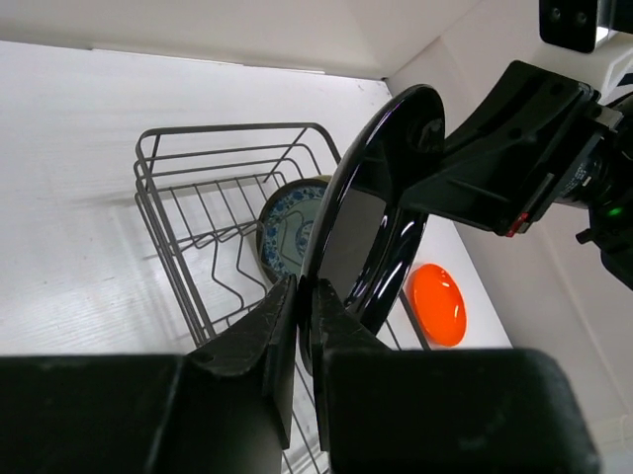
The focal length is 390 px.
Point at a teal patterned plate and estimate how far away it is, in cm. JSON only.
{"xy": [287, 232], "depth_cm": 48.5}
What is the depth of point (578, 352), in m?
0.802
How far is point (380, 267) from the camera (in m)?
0.239
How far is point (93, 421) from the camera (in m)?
0.030
